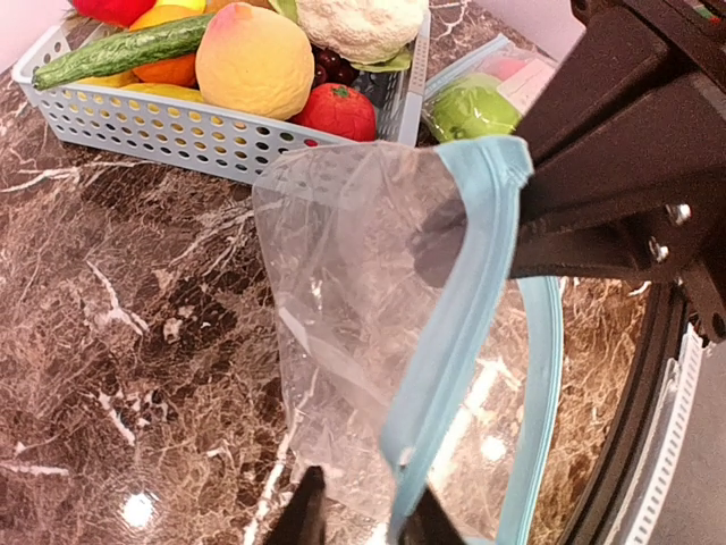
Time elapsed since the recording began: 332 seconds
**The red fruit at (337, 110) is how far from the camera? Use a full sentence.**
The estimated depth of the red fruit at (337, 110) from the camera is 23.6 cm.

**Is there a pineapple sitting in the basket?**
No, I don't see a pineapple in the basket.

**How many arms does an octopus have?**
An octopus has eight arms.

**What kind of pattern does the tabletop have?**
Brown marble with pale veins

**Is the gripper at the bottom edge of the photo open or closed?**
The gripper looks open, with a gap between its two dark fingertips.

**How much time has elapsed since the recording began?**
332 seconds

